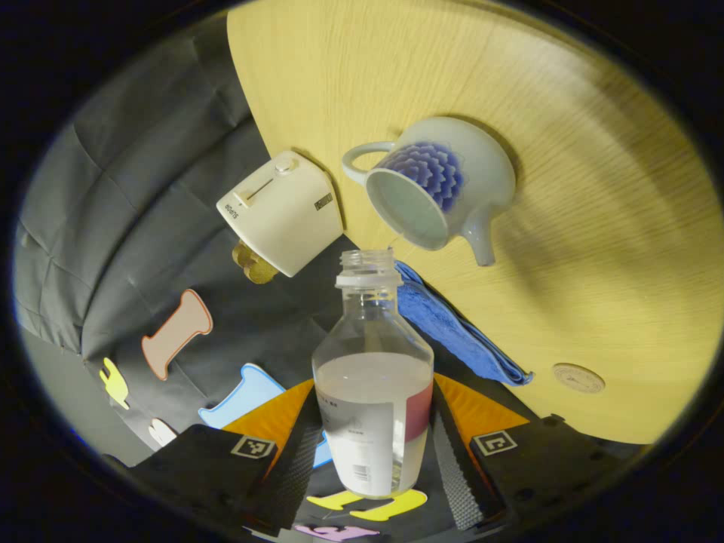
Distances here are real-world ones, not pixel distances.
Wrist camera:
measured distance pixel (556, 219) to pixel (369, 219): 29 cm
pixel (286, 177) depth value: 31 cm
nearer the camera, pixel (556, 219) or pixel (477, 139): Pixel (477, 139)
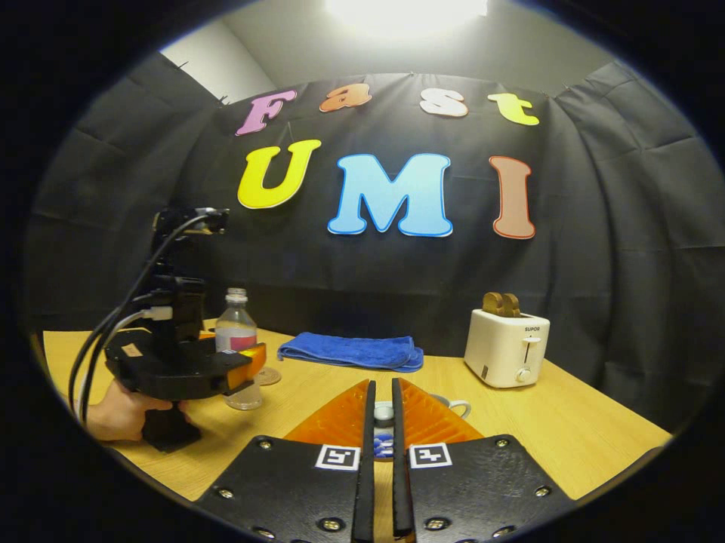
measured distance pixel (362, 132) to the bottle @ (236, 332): 79 cm
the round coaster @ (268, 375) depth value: 41 cm
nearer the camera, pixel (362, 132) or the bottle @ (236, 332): The bottle @ (236, 332)
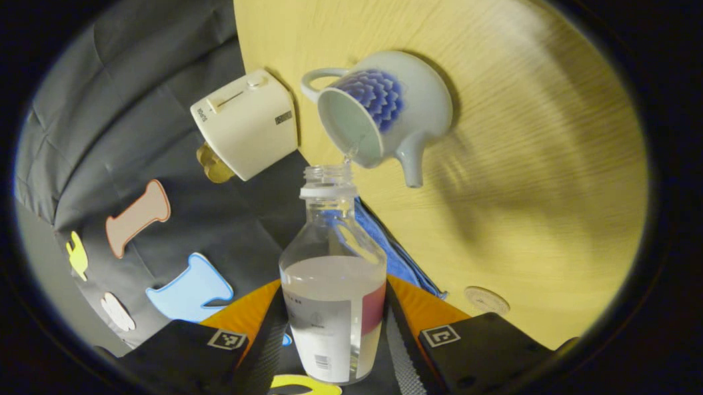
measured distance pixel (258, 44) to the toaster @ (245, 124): 18 cm
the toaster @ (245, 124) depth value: 28 cm
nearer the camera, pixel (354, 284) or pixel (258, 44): Pixel (354, 284)
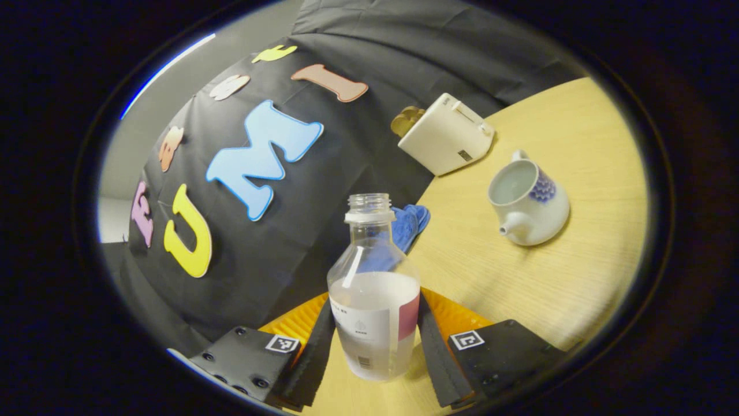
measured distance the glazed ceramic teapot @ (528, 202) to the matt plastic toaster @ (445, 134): 28 cm
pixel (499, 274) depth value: 17 cm
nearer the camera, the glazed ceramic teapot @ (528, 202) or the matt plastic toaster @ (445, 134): The glazed ceramic teapot
